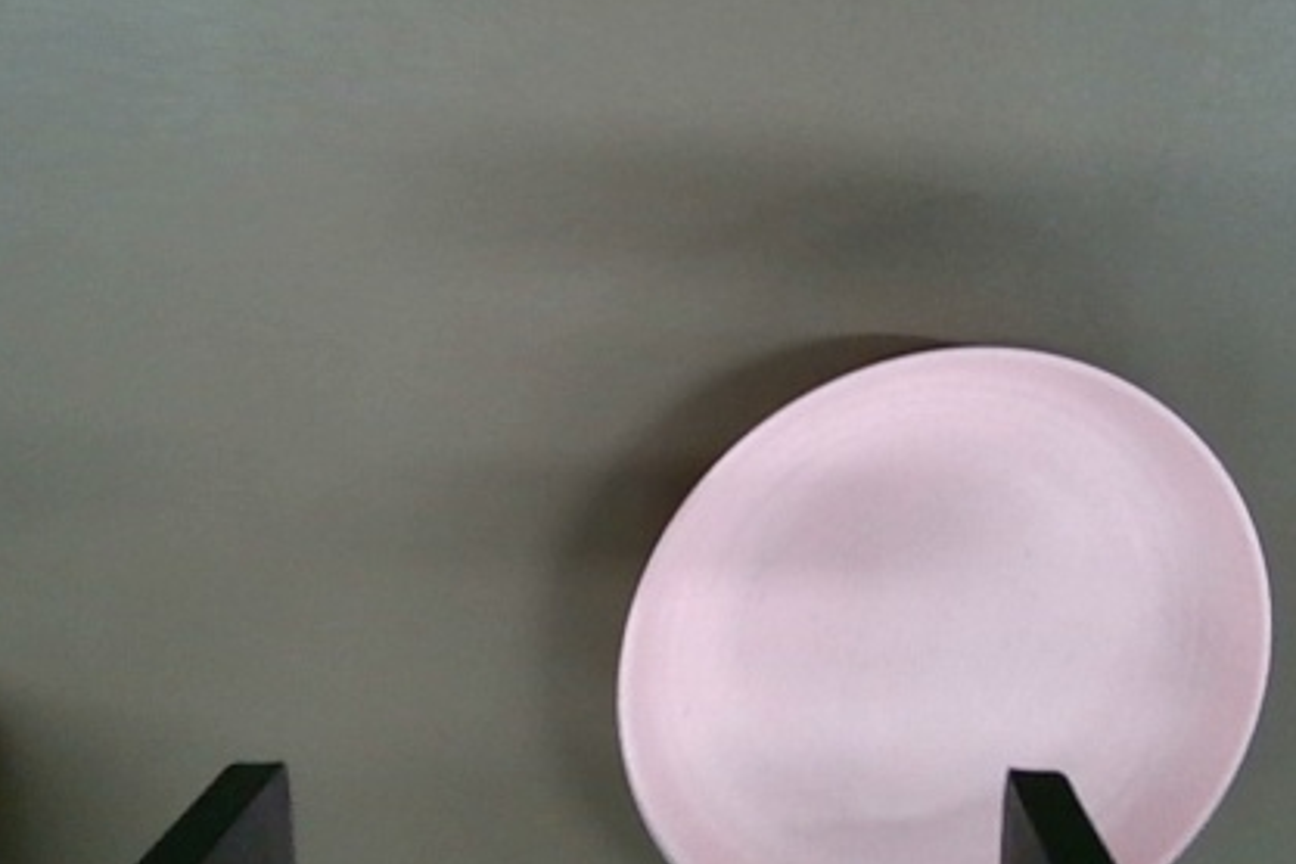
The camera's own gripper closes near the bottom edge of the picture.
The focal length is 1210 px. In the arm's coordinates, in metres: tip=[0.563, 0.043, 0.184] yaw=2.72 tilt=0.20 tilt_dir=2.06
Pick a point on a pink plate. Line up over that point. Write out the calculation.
Pink plate: at (971, 567)
Spot straight below the gripper: (582, 469)
Error right in the picture ~ 0.118 m
Error up in the picture ~ -0.039 m
Picture right, in the arm's axes = (cos(yaw), sin(yaw)) = (cos(2.72), sin(2.72)) = (-0.912, 0.409)
Picture up, in the arm's axes = (-sin(yaw), cos(yaw)) = (-0.409, -0.912)
Move = error right * picture right + error up * picture up = 0.118 * (-0.912, 0.409) + (-0.039) * (-0.409, -0.912) = (-0.092, 0.084) m
Goal = tip + move = (0.563, 0.043) + (-0.092, 0.084) = (0.471, 0.127) m
Length of the move = sqrt((-0.092)**2 + 0.084**2) = 0.125 m
Already lined up (within 0.02 m)? 0.125 >= 0.02, so no
